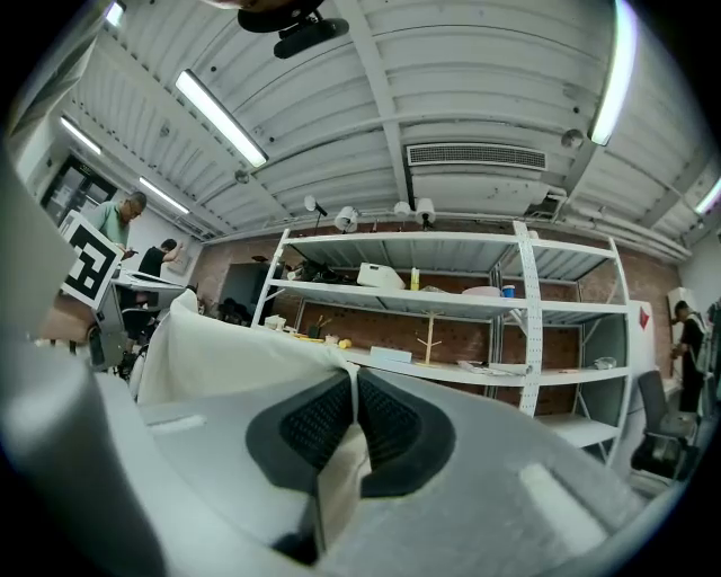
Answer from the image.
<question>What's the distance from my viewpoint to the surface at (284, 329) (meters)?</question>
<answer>approx. 1.29 m</answer>
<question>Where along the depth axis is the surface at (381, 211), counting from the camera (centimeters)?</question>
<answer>approx. 190 cm</answer>
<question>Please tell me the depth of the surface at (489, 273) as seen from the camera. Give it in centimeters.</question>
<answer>approx. 133 cm</answer>
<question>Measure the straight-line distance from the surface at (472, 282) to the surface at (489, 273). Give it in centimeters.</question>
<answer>approx. 18 cm</answer>
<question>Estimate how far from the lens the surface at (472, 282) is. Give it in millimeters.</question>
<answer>approx. 1426 mm</answer>
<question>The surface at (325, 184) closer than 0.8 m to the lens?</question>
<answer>no</answer>
